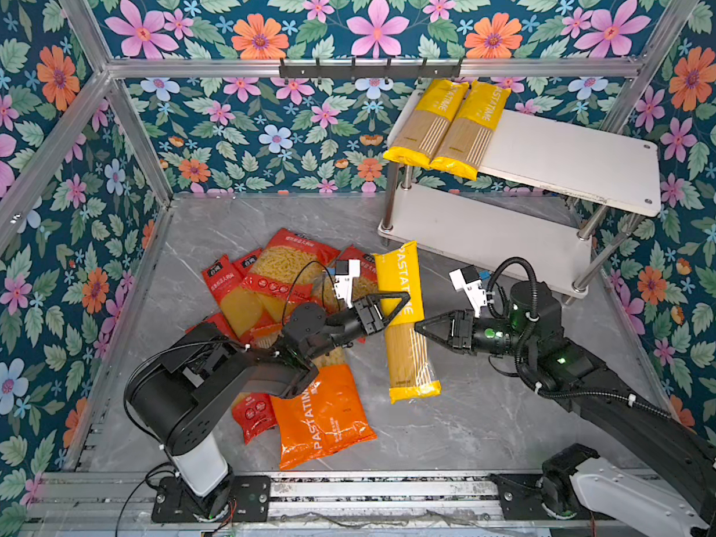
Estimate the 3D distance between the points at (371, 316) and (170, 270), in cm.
61.2
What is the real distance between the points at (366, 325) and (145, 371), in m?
0.35
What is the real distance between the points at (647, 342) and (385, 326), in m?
0.68
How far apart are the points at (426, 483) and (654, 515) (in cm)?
36.9
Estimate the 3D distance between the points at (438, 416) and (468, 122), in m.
0.59
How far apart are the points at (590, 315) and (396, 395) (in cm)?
56.6
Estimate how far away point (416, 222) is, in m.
1.08
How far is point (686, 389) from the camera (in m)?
0.87
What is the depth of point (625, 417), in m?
0.51
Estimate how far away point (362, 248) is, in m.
1.11
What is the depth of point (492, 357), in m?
0.68
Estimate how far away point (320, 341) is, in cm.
69.9
